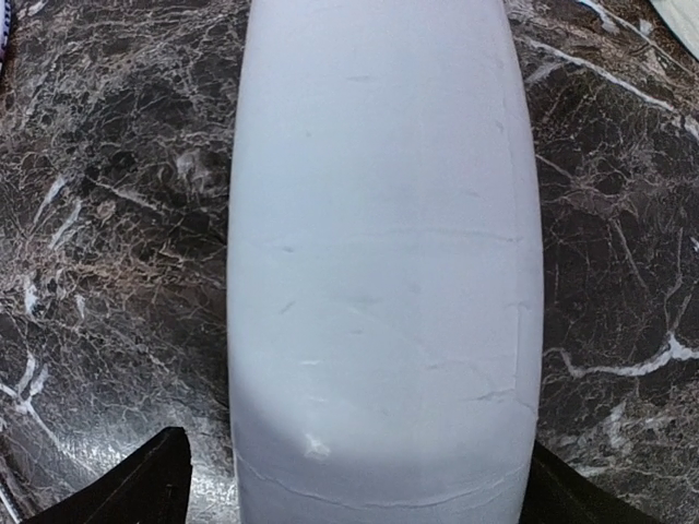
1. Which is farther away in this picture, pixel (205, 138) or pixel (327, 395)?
Pixel (205, 138)
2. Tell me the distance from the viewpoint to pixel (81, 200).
11.8 cm
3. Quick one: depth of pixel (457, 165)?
6.4 cm
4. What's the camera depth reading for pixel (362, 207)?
6.3 cm
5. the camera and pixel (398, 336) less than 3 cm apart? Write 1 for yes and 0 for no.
0
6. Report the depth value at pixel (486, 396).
6.2 cm
